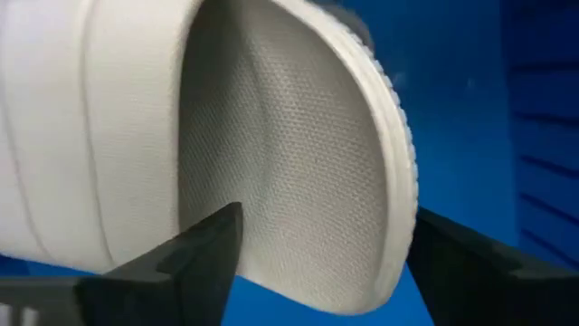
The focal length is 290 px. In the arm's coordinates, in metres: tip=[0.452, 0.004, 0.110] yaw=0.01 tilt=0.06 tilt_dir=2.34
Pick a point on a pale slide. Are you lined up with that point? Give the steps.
Pale slide: at (298, 154)
Spot straight below the gripper: (316, 213)
Error right in the picture ≈ -0.007 m
Error up in the picture ≈ 0.025 m
Picture right, in the arm's axes = (cos(yaw), sin(yaw)) = (cos(0.01), sin(0.01)) = (1.000, 0.010)
Picture up, in the arm's axes = (-sin(yaw), cos(yaw)) = (-0.010, 1.000)
Move = error right × picture right + error up × picture up = -0.007 × (1.000, 0.010) + 0.025 × (-0.010, 1.000) = (-0.007, 0.025) m
New position = tip + move = (0.452, 0.004) + (-0.007, 0.025) = (0.445, 0.029) m
Length of the move = √((-0.007)² + 0.025²) = 0.026 m
Lined up (within 0.02 m)? 0.026 ≥ 0.02, so no
